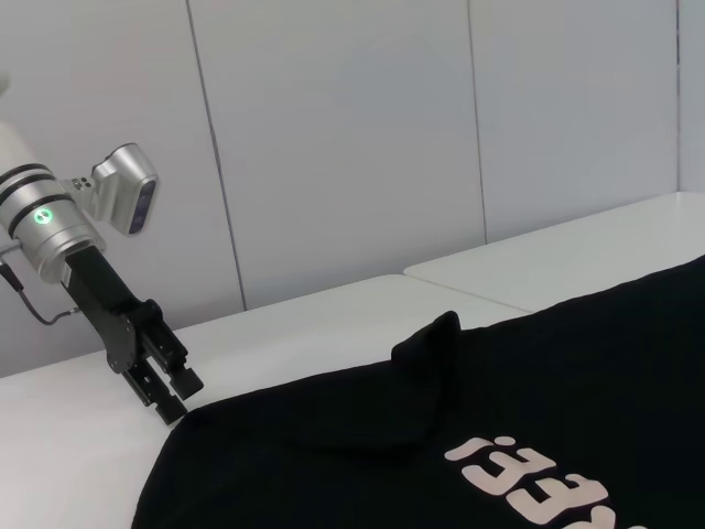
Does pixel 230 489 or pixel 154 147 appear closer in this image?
pixel 230 489

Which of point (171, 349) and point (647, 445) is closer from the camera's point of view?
point (647, 445)

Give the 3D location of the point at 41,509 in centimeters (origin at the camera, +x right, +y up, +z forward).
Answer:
(-21.2, -16.3, 44.9)

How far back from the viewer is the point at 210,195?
85.4cm

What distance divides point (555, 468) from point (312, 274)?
1.856 feet

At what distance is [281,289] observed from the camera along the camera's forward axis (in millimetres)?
916

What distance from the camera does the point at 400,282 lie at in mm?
865

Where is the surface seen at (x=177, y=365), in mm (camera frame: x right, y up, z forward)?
(-137, -75, 504)

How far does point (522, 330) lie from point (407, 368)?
13.3 centimetres

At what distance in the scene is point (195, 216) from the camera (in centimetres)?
85.2

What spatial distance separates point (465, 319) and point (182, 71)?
1.479 ft

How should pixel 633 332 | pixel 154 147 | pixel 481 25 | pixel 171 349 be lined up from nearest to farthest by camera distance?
pixel 171 349 < pixel 633 332 < pixel 154 147 < pixel 481 25

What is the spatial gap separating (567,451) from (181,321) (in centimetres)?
57.4

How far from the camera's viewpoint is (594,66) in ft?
3.432

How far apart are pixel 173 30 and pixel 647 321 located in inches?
24.20

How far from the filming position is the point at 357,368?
0.594 m

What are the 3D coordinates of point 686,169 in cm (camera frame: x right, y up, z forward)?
(55.4, 16.4, 114.0)

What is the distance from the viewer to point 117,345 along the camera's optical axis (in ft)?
1.716

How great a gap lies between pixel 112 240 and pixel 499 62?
23.40 inches

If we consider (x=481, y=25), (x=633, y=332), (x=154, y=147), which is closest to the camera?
(x=633, y=332)

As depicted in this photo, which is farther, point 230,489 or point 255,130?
point 255,130

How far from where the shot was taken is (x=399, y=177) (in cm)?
95.6

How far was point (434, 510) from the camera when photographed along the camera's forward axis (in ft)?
1.255
